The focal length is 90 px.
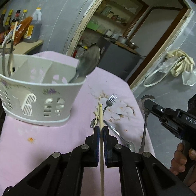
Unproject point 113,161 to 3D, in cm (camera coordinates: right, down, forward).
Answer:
(1.2, 5.1, 6.2)

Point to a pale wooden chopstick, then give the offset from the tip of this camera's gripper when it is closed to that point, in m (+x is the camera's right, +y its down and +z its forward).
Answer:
(101, 116), offset (0.001, -0.018, 0.005)

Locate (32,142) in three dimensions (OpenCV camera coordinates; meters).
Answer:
(-0.137, 0.088, 0.141)

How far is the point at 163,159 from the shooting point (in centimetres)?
50.7

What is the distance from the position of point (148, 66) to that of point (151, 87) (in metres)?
0.221

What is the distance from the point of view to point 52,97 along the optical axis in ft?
0.414

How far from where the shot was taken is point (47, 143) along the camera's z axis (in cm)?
15.6

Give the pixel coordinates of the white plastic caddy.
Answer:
(34,90)

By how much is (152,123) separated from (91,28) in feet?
5.697

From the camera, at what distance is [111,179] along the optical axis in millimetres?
149

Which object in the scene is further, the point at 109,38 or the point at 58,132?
the point at 109,38

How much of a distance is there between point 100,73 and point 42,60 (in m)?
0.322

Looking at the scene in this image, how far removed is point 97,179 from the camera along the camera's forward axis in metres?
0.141

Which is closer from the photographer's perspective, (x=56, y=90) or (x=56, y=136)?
(x=56, y=90)

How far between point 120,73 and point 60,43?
91.0 cm

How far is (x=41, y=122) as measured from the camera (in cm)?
16.5

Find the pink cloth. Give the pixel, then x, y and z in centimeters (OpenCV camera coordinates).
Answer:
[42,143], at (-11.8, 9.2, 15.1)

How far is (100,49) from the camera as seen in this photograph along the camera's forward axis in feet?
3.680

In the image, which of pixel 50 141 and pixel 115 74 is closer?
pixel 50 141

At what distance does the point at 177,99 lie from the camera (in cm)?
56.3
